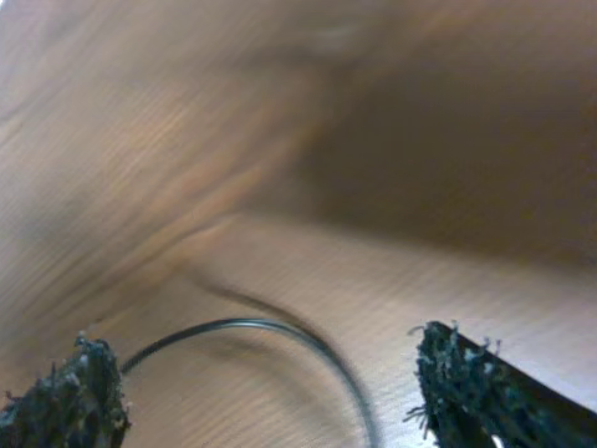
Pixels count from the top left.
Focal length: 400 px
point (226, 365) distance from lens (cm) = 24
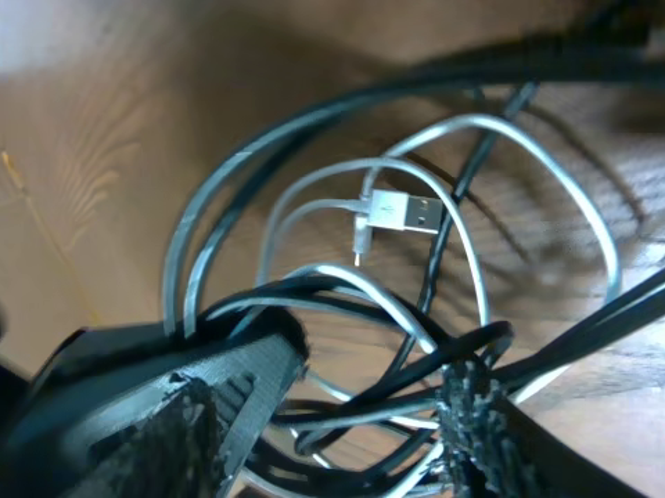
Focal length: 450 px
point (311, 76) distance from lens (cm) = 18
